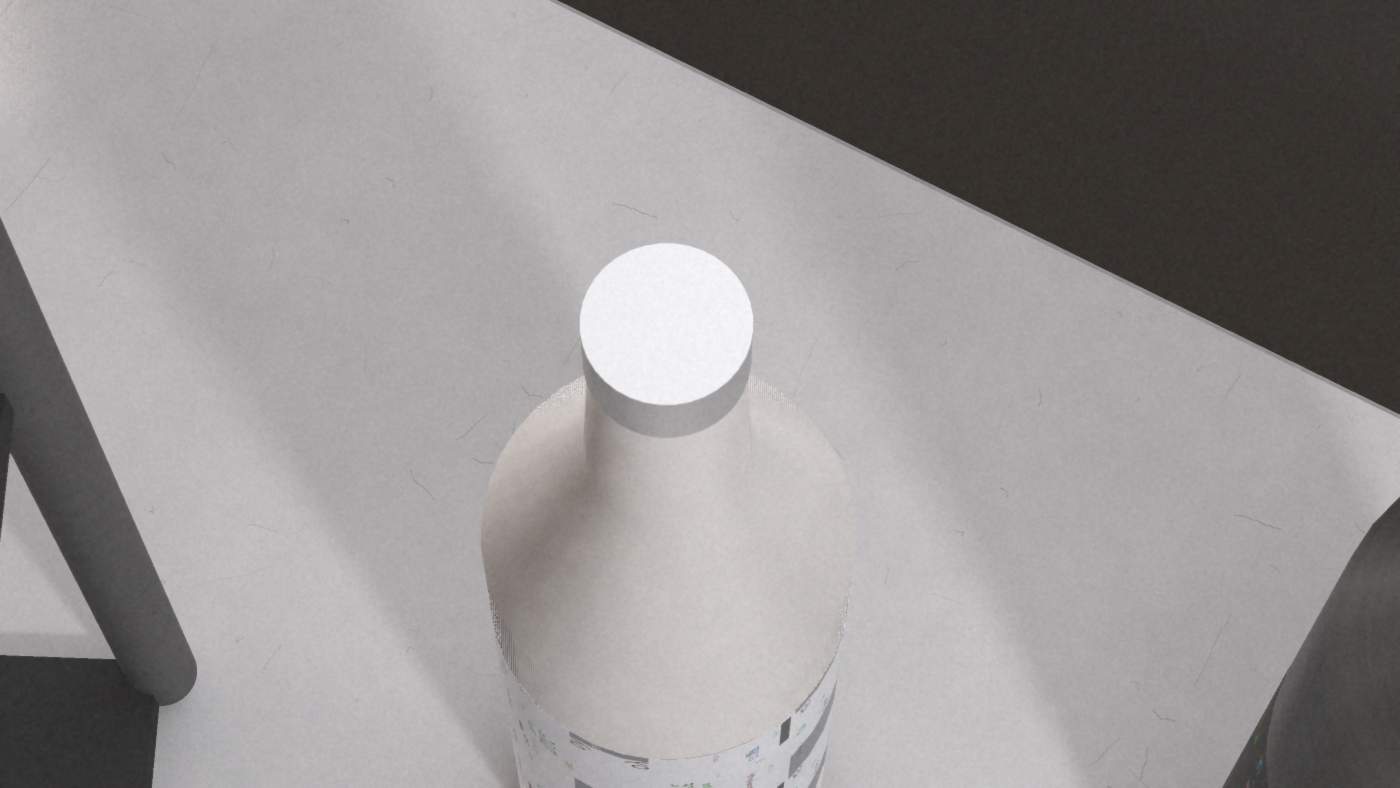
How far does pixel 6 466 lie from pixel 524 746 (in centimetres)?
16.0

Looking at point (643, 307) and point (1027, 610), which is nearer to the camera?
point (643, 307)

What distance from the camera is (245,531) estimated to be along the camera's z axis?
3.086ft

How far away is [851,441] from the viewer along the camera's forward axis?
0.950 meters

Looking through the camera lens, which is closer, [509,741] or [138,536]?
[138,536]

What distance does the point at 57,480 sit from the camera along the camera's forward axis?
762mm

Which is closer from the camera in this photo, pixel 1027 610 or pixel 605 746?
pixel 605 746

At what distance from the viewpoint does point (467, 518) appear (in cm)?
94.2

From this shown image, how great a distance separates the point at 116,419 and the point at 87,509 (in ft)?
0.558

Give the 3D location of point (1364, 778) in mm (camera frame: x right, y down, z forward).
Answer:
(123, 71, 681)

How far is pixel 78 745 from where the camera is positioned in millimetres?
910

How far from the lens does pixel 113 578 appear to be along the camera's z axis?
32.55 inches

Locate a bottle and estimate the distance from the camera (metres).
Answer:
(668, 551), 0.697 metres

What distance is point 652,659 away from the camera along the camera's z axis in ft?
2.363

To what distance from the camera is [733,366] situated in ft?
2.083

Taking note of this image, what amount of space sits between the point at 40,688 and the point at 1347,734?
14.44 inches

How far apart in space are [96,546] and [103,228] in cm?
18.4

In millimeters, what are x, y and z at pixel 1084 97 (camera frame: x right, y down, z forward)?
(154, -119, 1474)
